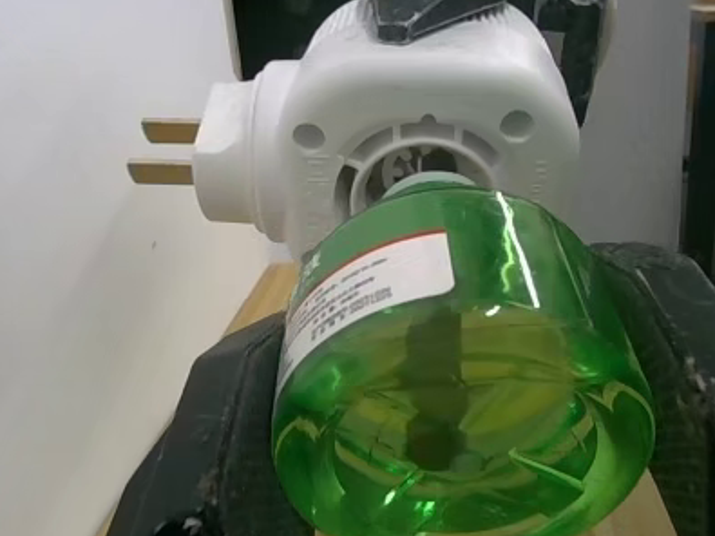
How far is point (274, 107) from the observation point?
0.127 metres

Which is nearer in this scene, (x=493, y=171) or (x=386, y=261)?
(x=386, y=261)

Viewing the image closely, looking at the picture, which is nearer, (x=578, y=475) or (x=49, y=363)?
(x=578, y=475)

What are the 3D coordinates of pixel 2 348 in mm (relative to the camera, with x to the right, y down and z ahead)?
(-158, 36, 325)

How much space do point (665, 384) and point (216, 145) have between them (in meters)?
0.088

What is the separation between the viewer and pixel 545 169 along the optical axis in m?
0.118

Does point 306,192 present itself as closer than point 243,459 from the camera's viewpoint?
No

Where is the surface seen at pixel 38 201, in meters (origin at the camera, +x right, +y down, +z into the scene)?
(-0.150, -0.031, 0.345)

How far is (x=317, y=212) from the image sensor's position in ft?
0.409

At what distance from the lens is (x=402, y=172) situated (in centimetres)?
11.8

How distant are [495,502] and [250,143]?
2.92 inches

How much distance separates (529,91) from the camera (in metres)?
0.111

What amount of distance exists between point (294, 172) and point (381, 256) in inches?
1.82

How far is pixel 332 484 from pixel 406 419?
0.011m

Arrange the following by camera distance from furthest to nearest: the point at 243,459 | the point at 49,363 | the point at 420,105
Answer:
the point at 49,363
the point at 420,105
the point at 243,459

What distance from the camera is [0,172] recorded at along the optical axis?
31.7 centimetres

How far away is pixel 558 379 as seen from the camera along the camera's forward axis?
0.246 feet

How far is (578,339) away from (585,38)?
130 millimetres

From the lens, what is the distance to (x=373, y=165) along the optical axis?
11.8cm

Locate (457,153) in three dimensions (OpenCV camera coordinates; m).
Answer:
(0.016, -0.019, 0.116)

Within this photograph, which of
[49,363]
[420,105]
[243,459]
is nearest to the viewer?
[243,459]

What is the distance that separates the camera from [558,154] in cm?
11.7

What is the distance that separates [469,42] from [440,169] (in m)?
0.021
